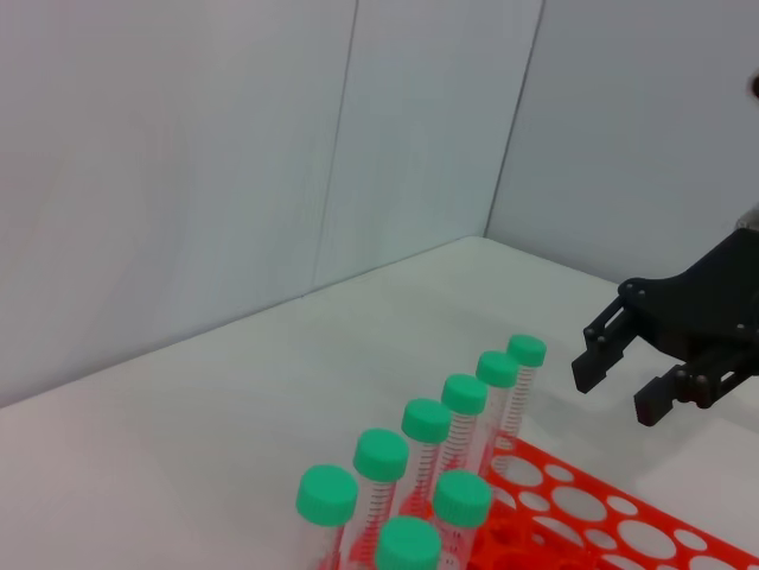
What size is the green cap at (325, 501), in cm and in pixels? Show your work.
Actual size ≈ 2.1 cm
Edge pixels: (321, 524), (333, 465)
Size in the image = √((333 − 321)² + (524 − 465)²) = 60 px
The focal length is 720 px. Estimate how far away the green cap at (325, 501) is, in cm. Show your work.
Depth = focal length × actual size / size in the image = 720 × 2.1 / 60 = 25.2 cm
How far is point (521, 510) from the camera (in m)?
0.390
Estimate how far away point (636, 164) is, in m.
0.893
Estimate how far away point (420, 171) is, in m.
0.810
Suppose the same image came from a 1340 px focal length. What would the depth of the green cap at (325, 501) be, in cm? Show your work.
Depth = focal length × actual size / size in the image = 1340 × 2.1 / 60 = 46.9 cm
